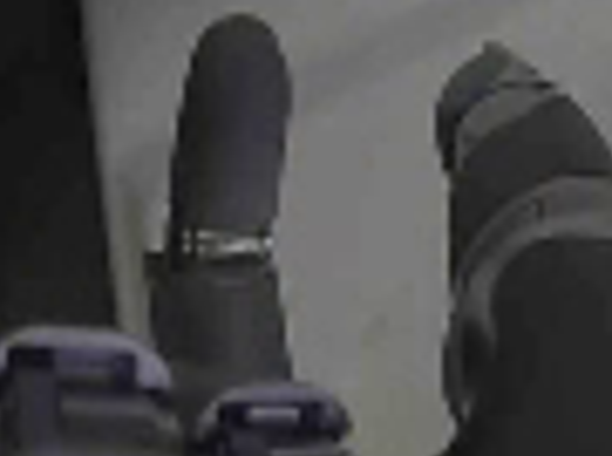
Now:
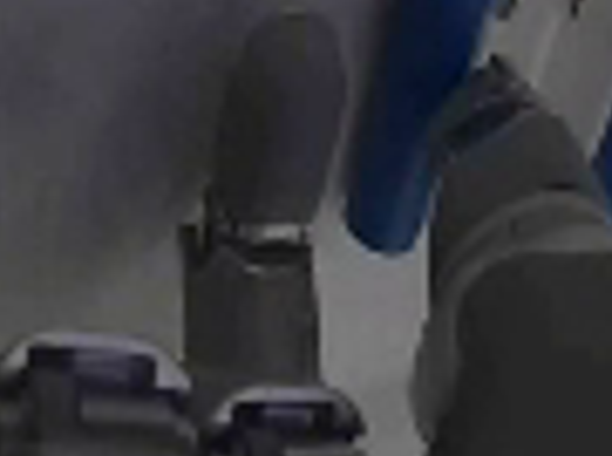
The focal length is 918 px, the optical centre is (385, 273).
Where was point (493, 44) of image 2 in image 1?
out of view
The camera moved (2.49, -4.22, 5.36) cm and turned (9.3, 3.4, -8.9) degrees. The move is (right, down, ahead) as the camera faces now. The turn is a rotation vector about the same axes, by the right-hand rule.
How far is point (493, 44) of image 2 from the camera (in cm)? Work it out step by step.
Match in image 1: out of view, so can't triangulate
Depth by eye ≈ 14.6 cm
